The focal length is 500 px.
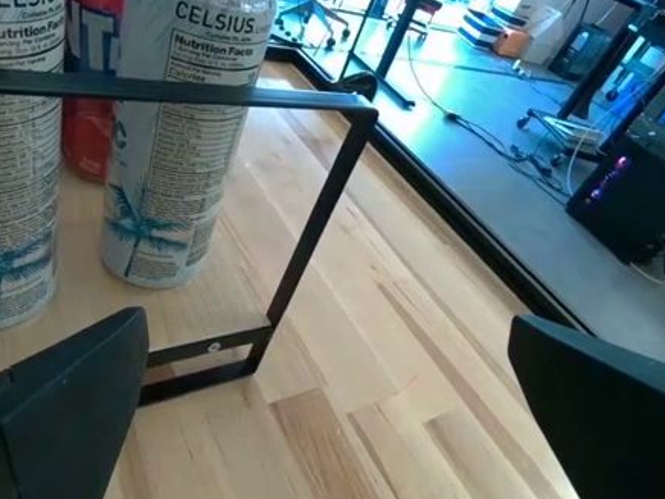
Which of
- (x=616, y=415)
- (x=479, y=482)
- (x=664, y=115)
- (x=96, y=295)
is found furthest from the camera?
(x=664, y=115)

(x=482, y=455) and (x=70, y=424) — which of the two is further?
(x=482, y=455)

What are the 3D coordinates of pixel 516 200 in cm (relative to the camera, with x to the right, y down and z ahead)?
(99.5, -26.8, 277.4)

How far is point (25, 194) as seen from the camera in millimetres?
176

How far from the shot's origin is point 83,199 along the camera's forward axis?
0.972 feet

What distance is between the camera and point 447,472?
0.305m

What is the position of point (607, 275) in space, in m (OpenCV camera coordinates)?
(1.327, 0.125, 2.493)

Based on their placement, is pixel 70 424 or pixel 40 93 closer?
pixel 70 424

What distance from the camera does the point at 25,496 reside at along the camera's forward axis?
0.200ft

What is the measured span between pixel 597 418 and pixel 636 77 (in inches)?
164.43

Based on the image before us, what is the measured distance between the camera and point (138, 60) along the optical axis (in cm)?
18.3

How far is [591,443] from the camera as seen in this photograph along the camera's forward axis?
0.288 feet

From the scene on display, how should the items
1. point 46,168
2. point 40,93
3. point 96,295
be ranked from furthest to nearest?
point 96,295
point 46,168
point 40,93

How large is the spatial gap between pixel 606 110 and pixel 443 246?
392.5 centimetres

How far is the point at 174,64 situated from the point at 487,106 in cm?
384.2

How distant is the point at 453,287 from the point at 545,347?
13.99 inches

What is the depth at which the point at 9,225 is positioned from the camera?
7.07 inches

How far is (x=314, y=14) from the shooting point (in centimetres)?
344.2

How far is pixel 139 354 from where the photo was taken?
96 millimetres

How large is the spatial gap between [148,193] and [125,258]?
4.8 cm

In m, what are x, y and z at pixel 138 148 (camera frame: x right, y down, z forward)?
(-0.082, -0.043, 0.201)

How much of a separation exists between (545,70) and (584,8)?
0.670 m
